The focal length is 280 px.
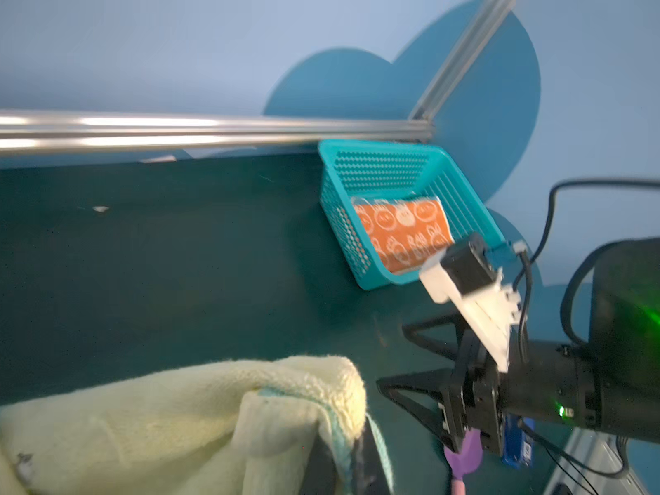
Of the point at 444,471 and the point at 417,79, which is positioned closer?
the point at 444,471

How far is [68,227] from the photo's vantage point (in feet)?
1.116

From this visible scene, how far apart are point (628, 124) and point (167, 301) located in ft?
2.348

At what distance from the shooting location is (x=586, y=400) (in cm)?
17.0

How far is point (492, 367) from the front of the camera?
0.650ft

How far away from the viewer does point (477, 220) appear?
22.06 inches

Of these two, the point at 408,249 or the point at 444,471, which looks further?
the point at 408,249

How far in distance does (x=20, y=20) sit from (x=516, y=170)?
0.732 m

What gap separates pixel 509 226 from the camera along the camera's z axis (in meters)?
0.596

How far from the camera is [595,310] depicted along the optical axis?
165mm

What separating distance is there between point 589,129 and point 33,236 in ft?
2.642

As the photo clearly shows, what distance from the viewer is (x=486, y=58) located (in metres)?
0.563

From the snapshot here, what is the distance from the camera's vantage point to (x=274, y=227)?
45.8 centimetres

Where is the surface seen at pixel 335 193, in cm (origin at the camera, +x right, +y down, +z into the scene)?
(0.9, -7.7, 43.9)

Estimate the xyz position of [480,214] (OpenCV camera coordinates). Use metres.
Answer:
(0.306, -0.061, 0.554)

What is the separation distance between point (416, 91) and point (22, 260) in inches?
27.92

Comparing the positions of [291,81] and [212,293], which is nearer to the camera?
[212,293]

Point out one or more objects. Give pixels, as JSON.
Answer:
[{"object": "pale towel", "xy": [187, 420]}]
